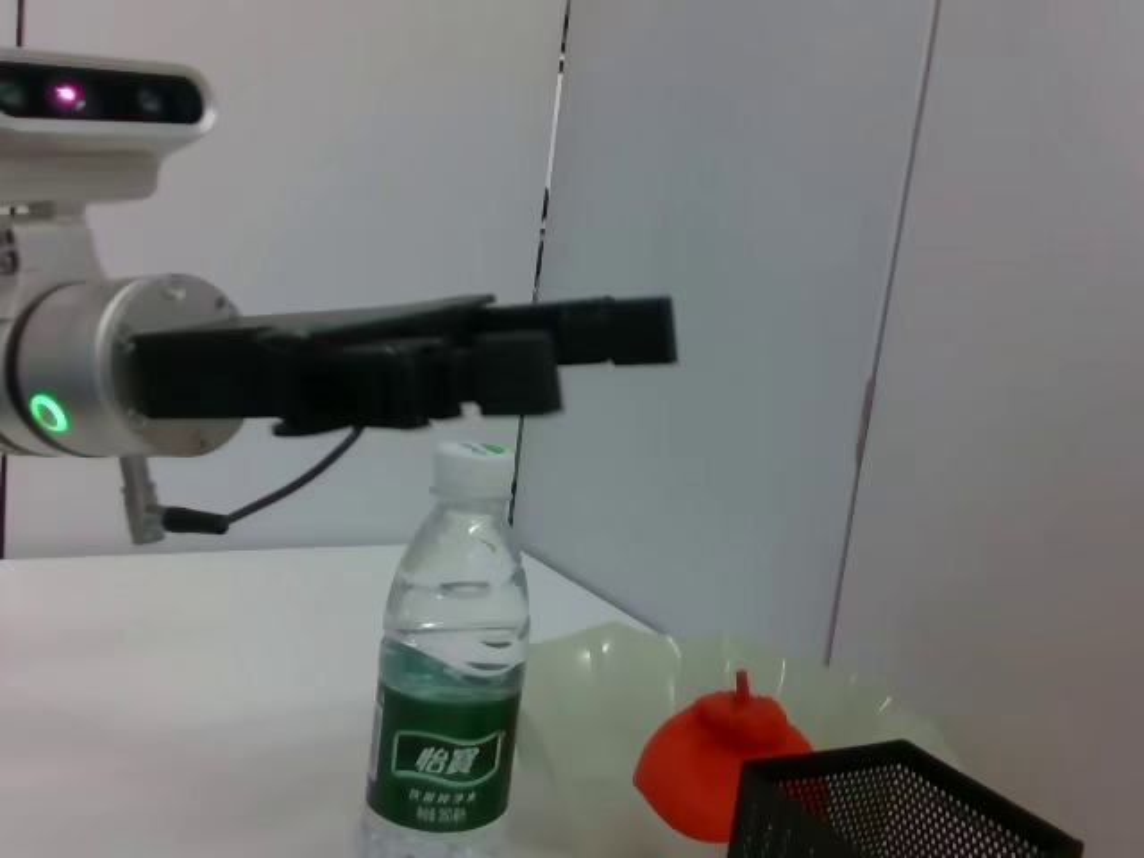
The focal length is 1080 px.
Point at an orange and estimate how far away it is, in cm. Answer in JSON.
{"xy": [726, 762], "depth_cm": 47.0}
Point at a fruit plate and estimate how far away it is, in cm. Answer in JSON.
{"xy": [610, 660], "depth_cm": 59.2}
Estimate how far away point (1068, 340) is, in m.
0.52
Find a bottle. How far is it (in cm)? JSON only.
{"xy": [447, 678], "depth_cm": 42.0}
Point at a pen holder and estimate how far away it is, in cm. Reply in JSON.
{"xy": [896, 805], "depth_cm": 37.0}
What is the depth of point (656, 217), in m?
0.80
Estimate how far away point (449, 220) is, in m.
0.89
